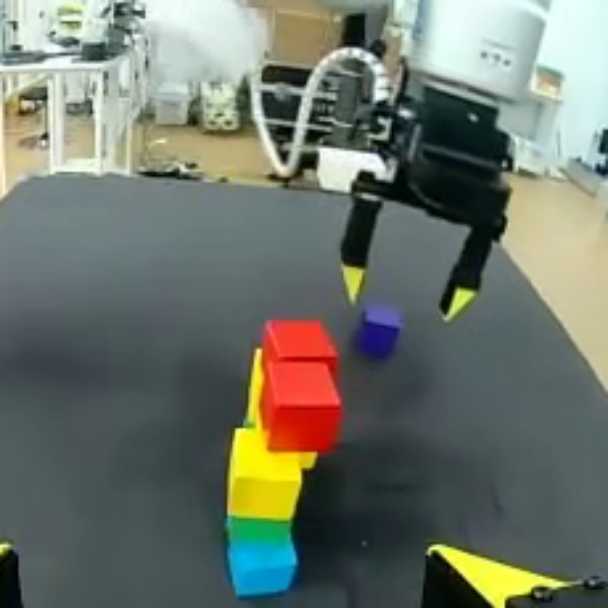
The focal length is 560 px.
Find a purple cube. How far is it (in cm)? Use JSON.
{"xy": [379, 323], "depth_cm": 46.1}
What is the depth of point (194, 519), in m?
0.323
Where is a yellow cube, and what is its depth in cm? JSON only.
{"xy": [263, 490], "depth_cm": 24.7}
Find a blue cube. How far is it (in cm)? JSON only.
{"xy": [263, 564], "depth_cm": 27.0}
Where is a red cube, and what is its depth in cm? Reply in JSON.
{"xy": [297, 397], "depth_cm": 23.9}
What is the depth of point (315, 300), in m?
0.538
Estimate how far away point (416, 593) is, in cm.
29.1
